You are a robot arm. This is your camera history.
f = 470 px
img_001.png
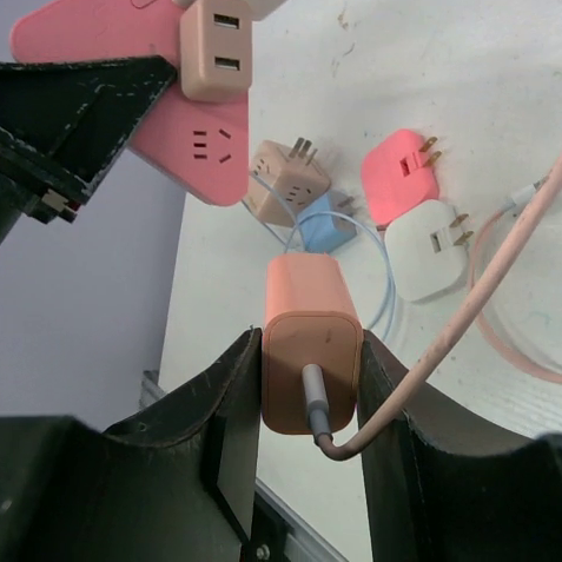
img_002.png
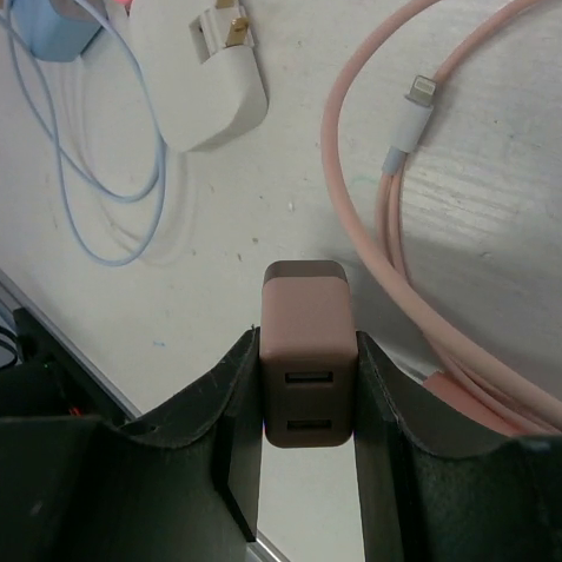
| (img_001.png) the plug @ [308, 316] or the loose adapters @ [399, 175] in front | The plug |
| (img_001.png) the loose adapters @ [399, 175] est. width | 57 mm |
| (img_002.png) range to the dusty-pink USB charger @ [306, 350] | 120 mm |
